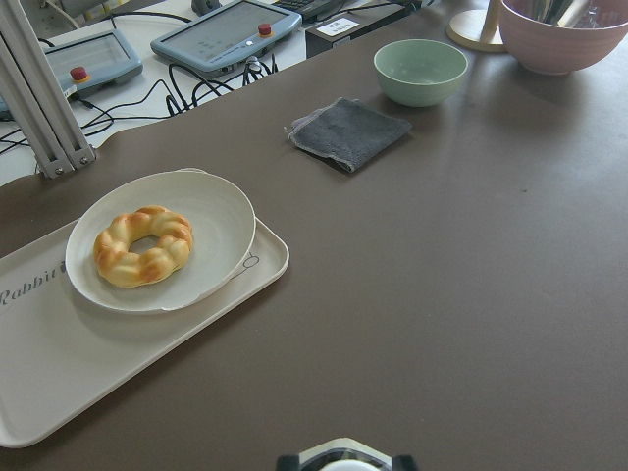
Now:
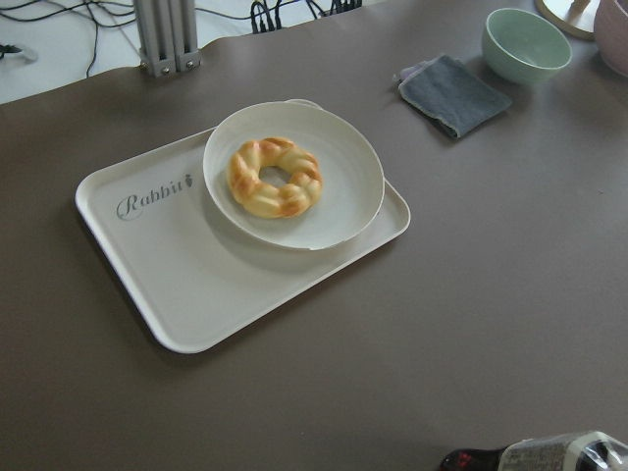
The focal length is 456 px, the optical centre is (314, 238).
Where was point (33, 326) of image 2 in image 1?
out of view
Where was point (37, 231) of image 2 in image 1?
out of view
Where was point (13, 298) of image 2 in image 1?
out of view
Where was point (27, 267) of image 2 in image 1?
out of view
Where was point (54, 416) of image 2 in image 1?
out of view
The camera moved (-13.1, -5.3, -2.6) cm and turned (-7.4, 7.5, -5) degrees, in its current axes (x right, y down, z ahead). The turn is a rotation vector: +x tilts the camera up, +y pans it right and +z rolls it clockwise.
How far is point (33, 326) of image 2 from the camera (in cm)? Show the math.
In image 1: out of view, so can't triangulate
Estimated depth ≈ 41.5 cm
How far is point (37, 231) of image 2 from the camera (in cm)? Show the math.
In image 1: out of view, so can't triangulate
Estimated depth ≈ 47.0 cm
